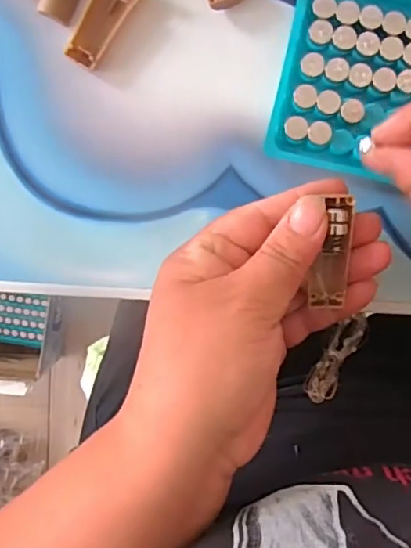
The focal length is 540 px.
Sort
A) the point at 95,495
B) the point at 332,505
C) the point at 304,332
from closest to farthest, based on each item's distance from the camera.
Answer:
the point at 95,495 < the point at 332,505 < the point at 304,332

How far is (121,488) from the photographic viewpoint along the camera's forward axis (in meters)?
0.193

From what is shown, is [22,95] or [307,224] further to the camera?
[22,95]

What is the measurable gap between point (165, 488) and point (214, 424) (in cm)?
2.8

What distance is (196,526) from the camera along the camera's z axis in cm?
21.4

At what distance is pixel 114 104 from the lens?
0.863 feet

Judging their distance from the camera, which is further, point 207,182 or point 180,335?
point 207,182

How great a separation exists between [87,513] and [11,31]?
0.219 metres

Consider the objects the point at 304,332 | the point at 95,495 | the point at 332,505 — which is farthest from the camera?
the point at 304,332

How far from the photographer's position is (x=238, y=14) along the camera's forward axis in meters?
0.263

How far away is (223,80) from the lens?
0.265m

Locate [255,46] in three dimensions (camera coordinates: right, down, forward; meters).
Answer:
(0.025, -0.112, 0.263)

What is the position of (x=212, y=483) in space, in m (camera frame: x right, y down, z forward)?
(0.003, 0.080, 0.209)

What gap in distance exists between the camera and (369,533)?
0.660 ft

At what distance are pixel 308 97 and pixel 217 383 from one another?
0.474 ft

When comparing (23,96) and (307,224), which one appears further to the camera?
(23,96)

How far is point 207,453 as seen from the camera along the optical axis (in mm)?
200

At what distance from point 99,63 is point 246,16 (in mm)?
76

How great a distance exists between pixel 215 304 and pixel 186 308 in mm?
12

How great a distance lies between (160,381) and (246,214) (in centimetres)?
8.1

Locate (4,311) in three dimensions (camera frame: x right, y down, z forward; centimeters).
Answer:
(-27.4, 5.1, 74.4)

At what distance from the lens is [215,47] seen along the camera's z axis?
26.5cm

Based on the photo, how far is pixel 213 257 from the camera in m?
0.226
